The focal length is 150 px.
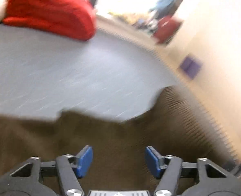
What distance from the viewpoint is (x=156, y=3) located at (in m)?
1.73

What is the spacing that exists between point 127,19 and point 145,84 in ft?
3.62

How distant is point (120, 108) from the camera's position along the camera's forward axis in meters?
0.52

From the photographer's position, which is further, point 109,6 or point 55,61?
point 109,6

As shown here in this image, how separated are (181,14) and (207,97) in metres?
1.11

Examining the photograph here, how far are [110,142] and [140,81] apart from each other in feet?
1.64

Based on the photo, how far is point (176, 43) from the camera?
5.614 feet

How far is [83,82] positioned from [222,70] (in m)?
1.47

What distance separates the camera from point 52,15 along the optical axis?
2.172 feet

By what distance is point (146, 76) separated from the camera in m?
0.91

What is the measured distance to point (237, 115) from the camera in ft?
3.74

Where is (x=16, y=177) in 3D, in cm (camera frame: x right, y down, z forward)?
(-5.6, 4.0, 5.9)

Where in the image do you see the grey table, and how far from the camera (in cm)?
[42,74], 46.1 cm

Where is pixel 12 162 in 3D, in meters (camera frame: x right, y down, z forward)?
(-0.201, 0.112, 0.209)

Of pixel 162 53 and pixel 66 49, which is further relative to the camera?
pixel 162 53

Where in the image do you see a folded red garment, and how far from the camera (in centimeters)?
(50, 10), 63.4 centimeters

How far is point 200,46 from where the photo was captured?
1552mm

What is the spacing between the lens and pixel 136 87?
0.71 metres

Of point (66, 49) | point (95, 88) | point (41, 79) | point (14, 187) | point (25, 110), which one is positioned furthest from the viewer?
point (66, 49)
